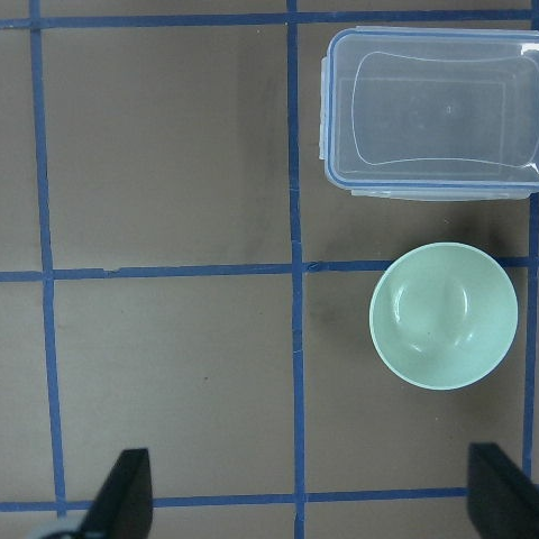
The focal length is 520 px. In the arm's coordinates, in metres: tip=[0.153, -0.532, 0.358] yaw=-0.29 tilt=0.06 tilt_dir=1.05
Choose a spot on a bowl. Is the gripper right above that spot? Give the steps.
Bowl: at (442, 305)
Where the gripper would land: (276, 316)
Gap right in the picture ≈ 0.168 m
Gap up in the picture ≈ 0.007 m
Picture right, in the arm's axes = (cos(yaw), sin(yaw)) = (cos(-0.29), sin(-0.29)) = (0.958, -0.286)
Picture up, in the arm's axes = (-sin(yaw), cos(yaw)) = (0.286, 0.958)
Move = gap right × picture right + gap up × picture up = 0.168 × (0.958, -0.286) + 0.007 × (0.286, 0.958) = (0.163, -0.041) m
New position = tip + move = (0.153, -0.532) + (0.163, -0.041) = (0.316, -0.573) m
Distance to move = √(0.163² + (-0.041)²) = 0.168 m
Lined up (within 0.02 m)? 0.168 ≥ 0.02, so no
